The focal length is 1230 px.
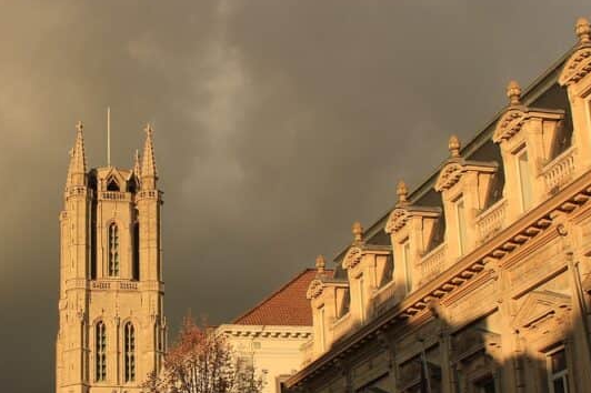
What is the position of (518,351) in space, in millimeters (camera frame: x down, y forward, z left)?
(3528, 28432, -5043)

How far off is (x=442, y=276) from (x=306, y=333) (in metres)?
21.3

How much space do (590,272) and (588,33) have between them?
505cm

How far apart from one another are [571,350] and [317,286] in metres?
16.6

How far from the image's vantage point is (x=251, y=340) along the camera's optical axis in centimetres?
5162

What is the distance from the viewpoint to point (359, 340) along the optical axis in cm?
3697

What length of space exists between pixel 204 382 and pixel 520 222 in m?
15.8

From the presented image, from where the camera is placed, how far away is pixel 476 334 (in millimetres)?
30470

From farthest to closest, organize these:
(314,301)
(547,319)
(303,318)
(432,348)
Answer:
1. (303,318)
2. (314,301)
3. (432,348)
4. (547,319)

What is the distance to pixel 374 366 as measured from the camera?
120 feet

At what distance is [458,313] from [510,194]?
385cm

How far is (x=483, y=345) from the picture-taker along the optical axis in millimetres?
29922

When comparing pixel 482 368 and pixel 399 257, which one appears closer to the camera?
pixel 482 368

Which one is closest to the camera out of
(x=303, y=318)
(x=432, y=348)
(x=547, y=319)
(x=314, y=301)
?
(x=547, y=319)

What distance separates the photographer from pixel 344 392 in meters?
38.8

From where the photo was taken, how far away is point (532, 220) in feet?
89.1

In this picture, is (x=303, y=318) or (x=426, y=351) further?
(x=303, y=318)

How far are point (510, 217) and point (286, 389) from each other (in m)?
21.2

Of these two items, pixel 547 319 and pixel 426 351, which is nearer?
pixel 547 319

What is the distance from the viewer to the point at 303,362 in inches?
1796

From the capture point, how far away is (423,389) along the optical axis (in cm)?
3190

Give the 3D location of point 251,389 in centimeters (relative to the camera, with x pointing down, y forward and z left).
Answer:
(647, 4125, 147)

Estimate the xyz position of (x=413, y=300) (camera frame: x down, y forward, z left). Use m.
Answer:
(2.77, 33.18, -3.14)
